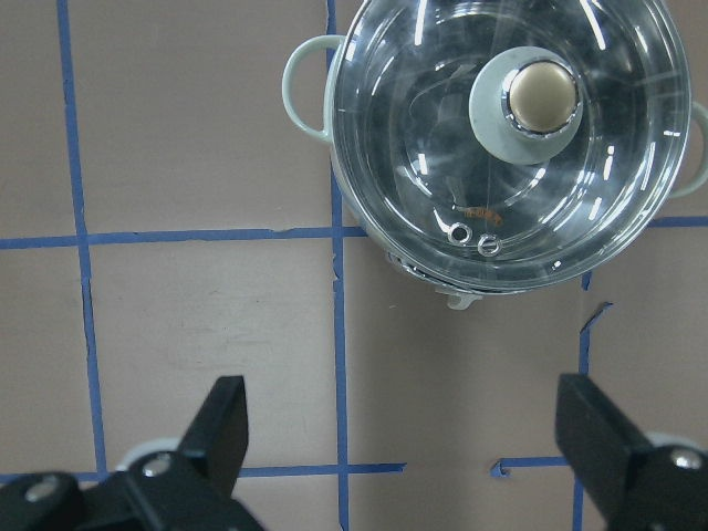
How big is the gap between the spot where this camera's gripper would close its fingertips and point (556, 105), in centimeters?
19.9

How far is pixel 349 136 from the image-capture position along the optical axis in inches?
13.75

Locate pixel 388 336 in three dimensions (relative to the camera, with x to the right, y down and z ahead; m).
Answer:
(0.025, 0.070, 0.495)

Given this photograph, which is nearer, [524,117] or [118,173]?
[524,117]

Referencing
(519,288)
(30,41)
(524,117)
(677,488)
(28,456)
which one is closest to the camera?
(677,488)

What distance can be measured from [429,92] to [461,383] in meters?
0.272

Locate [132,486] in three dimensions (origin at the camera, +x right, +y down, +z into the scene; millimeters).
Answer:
(-42, 40, 94)

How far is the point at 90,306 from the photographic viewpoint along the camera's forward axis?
1.589 feet

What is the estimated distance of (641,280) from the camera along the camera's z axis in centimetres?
49.5

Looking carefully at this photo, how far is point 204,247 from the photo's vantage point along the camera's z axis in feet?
1.578

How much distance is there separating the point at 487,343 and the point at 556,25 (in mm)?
279

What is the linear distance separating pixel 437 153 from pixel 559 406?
0.301m

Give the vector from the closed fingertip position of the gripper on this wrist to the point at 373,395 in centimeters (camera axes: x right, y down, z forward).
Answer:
(-0.1, 8.9, 34.2)

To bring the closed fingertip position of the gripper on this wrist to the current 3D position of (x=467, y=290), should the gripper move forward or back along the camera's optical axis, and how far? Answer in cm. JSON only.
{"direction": "forward", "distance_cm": 21.3}

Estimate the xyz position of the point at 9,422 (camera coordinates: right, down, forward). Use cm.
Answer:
(-34.1, 15.2, 49.6)

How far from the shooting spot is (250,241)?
48.2 cm

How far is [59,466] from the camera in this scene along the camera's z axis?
0.502 m

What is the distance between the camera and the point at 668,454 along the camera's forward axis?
0.103 meters

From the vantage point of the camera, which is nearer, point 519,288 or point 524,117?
point 524,117

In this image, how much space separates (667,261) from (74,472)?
609 mm

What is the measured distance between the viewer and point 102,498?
98 millimetres

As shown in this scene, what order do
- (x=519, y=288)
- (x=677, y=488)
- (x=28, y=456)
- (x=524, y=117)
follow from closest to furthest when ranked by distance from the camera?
(x=677, y=488) < (x=524, y=117) < (x=519, y=288) < (x=28, y=456)

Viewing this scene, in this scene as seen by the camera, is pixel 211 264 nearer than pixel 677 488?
No

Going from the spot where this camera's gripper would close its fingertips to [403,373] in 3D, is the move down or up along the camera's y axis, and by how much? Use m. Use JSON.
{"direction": "down", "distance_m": 0.067}

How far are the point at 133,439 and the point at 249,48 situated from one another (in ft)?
1.263

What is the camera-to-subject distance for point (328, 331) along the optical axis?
49.3 centimetres

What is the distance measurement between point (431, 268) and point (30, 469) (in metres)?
0.447
